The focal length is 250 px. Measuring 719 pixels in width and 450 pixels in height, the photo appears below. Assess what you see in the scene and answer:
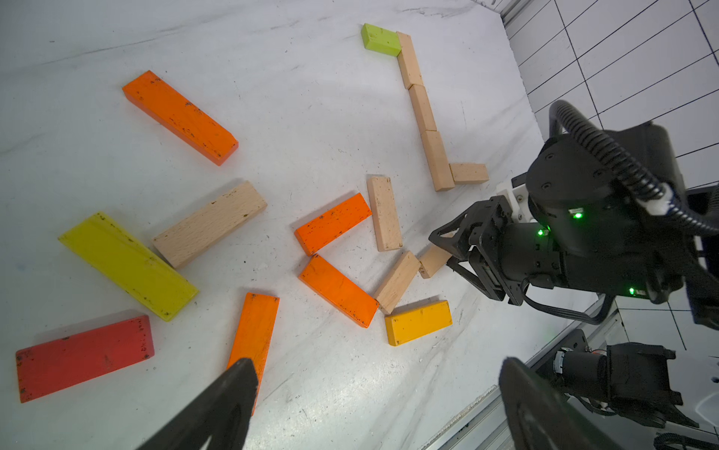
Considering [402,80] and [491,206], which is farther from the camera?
[402,80]

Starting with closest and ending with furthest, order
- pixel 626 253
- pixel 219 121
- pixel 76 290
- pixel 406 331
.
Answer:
1. pixel 626 253
2. pixel 76 290
3. pixel 219 121
4. pixel 406 331

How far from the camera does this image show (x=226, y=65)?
0.894 ft

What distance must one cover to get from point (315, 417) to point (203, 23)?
0.396 meters

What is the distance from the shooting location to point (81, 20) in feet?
0.719

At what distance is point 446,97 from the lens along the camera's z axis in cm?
45.7

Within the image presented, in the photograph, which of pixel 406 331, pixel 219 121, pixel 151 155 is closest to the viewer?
pixel 151 155

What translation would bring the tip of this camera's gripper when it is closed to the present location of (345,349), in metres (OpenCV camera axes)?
(-0.026, 0.072, 0.172)

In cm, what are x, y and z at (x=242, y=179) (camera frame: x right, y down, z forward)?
(-12.9, -4.4, 25.5)

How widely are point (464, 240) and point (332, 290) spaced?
14.6 centimetres

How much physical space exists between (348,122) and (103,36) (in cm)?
23.9

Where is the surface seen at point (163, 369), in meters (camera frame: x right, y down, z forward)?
(-0.161, 0.105, 0.196)

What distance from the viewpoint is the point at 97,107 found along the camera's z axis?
212 mm

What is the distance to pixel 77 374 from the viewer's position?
0.166m

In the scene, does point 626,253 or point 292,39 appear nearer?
point 626,253

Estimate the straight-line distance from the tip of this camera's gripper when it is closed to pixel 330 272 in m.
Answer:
0.174

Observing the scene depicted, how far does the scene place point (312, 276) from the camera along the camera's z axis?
254mm

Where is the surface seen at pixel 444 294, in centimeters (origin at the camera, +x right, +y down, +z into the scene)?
(10.4, 8.9, 35.0)

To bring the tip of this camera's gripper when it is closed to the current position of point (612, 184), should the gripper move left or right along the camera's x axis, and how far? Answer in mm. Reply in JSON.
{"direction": "right", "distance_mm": 132}

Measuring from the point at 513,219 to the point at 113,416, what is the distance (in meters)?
0.373

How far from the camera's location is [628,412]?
0.329m

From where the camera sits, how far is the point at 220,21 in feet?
0.918

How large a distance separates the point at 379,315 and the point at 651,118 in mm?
667

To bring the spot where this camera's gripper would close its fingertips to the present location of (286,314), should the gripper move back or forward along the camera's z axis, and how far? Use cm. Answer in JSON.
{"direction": "forward", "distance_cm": 15.2}

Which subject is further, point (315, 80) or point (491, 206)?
point (315, 80)

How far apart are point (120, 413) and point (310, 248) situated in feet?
0.577

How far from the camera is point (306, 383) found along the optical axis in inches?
9.52
